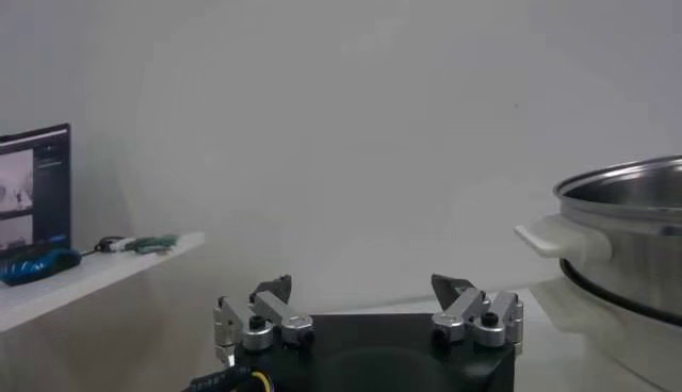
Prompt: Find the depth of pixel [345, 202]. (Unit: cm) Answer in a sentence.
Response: The depth of pixel [345, 202] is 68.0 cm.

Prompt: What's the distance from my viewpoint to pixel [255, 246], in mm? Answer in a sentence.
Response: From the lens, pixel [255, 246] is about 723 mm away.

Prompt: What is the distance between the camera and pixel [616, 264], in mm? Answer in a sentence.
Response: Pixel [616, 264] sits 248 mm from the camera.

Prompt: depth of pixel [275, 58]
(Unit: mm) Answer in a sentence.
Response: The estimated depth of pixel [275, 58] from the camera is 671 mm.

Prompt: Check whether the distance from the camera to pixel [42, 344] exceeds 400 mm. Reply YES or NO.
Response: YES

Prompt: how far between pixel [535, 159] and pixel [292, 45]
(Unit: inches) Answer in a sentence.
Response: Going straight from pixel [535, 159] to pixel [292, 45] covers 19.2 in.

